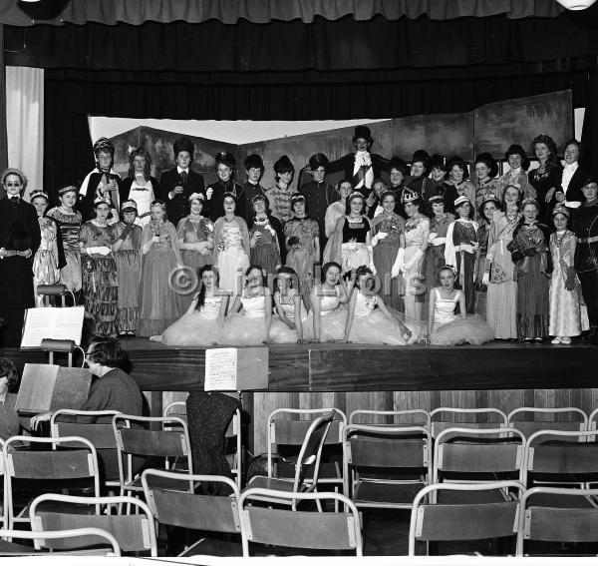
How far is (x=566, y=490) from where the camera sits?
2584mm

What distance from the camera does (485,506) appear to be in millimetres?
2643

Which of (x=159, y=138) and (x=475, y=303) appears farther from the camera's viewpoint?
(x=159, y=138)

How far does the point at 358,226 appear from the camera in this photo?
8.06m

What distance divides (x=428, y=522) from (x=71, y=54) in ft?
20.5

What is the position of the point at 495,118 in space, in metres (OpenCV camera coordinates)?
(1.97, -1.65, 8.97)

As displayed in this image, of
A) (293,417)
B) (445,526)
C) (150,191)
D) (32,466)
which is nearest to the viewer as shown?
(445,526)

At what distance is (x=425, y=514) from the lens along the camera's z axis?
8.61 ft

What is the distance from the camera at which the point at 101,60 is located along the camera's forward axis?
7770 mm

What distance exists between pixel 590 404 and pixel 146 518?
4.40 m

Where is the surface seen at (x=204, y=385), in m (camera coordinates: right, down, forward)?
(-0.62, 0.68, 5.92)

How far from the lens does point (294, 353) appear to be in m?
6.07

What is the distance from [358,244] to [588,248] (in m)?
2.03

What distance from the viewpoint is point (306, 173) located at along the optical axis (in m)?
9.36

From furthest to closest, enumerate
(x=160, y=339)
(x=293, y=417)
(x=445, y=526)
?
(x=160, y=339)
(x=293, y=417)
(x=445, y=526)

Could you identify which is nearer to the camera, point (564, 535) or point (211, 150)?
point (564, 535)

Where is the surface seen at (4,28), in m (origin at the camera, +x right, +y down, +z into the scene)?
(-2.53, -2.19, 7.71)

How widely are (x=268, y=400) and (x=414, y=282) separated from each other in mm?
2479

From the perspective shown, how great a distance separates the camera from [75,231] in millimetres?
7672

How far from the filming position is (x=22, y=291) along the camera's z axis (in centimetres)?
704

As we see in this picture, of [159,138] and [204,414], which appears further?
[159,138]

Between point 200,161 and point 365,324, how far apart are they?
3.38 meters

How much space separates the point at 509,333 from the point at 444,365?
4.35 feet
